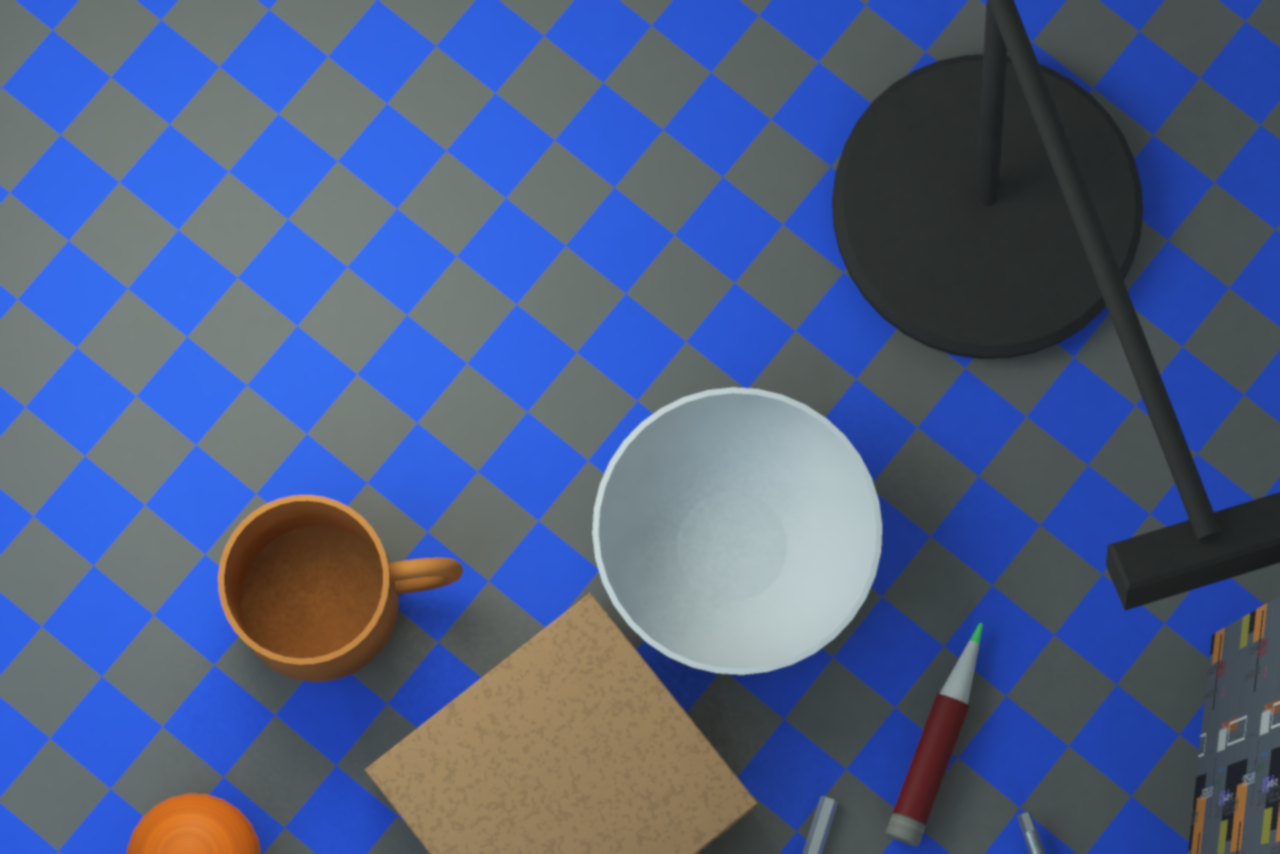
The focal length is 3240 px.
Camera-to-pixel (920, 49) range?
1.79 m.
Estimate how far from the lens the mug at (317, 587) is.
1.73 m.
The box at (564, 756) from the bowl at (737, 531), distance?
0.17 m.
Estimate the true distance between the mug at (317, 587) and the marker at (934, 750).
0.34 m.
